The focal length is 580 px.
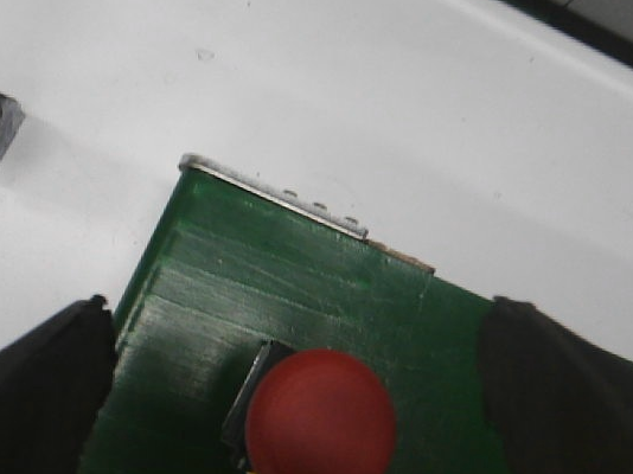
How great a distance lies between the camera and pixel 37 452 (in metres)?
0.086

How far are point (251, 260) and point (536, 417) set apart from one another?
14.3 cm

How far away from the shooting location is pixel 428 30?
341 millimetres

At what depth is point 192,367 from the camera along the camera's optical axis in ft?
0.702

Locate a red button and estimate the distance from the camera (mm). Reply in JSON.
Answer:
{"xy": [321, 426], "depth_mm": 154}

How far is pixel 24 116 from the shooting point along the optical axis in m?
0.279

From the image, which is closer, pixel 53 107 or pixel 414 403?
pixel 414 403

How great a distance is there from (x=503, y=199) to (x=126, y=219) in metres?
0.205

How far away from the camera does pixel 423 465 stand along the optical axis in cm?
22.7

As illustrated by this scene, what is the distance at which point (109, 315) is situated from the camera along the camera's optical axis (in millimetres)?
112

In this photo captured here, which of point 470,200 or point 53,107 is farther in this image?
point 470,200

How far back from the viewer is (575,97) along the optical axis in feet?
1.167

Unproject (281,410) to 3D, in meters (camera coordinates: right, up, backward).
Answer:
(-0.009, -0.045, -0.154)

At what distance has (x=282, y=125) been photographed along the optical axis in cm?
31.0

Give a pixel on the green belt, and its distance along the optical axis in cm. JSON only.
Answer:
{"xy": [275, 289], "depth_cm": 22.5}

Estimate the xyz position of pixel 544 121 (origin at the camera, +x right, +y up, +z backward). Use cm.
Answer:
(13.5, 6.9, -34.8)

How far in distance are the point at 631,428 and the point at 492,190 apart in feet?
0.885

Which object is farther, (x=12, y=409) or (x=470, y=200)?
(x=470, y=200)

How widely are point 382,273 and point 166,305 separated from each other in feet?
0.279
